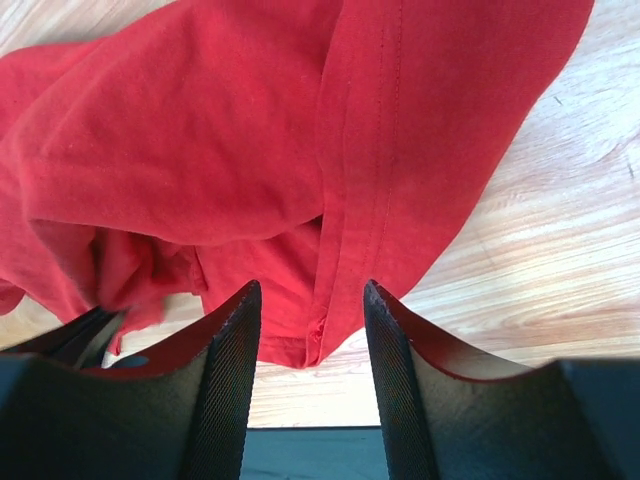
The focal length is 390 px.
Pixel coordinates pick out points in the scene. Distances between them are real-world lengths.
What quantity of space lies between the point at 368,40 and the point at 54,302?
0.258 metres

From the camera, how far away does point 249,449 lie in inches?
14.06

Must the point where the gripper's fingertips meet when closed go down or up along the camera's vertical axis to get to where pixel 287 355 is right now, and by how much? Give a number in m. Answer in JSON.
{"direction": "down", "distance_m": 0.062}

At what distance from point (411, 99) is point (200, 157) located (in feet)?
0.304

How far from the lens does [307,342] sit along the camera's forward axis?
0.806ft

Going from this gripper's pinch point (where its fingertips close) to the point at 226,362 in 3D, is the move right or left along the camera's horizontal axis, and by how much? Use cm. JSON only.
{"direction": "left", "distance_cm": 2.0}

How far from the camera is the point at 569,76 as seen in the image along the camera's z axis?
145 mm

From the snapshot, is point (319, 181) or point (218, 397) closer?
point (218, 397)

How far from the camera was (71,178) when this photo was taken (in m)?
0.165

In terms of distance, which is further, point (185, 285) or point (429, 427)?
point (185, 285)

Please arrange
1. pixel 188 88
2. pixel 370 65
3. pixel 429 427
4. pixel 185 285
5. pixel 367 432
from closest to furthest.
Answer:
1. pixel 429 427
2. pixel 370 65
3. pixel 188 88
4. pixel 185 285
5. pixel 367 432

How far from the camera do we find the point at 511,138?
0.154 metres

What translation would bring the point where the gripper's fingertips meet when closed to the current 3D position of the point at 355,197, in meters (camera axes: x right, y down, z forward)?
(0.019, -0.038, 0.024)

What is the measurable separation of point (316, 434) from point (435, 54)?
0.944ft

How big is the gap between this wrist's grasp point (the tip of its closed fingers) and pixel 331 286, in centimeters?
6.0

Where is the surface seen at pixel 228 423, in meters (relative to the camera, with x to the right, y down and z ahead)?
(-0.021, 0.045, 0.093)

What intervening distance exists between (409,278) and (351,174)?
67mm

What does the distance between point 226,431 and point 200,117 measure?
0.126 m

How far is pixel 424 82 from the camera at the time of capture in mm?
139

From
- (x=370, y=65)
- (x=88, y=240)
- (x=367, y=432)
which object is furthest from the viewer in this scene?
(x=367, y=432)

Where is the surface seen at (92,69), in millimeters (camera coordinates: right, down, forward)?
(-96, -73, 165)

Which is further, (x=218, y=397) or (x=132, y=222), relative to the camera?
(x=132, y=222)

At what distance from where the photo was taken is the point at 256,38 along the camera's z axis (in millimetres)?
147

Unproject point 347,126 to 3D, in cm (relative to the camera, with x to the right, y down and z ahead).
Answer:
(1.3, -4.4, 15.3)

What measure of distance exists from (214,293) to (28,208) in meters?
0.122

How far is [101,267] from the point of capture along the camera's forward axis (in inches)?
9.25

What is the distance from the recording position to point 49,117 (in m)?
0.169
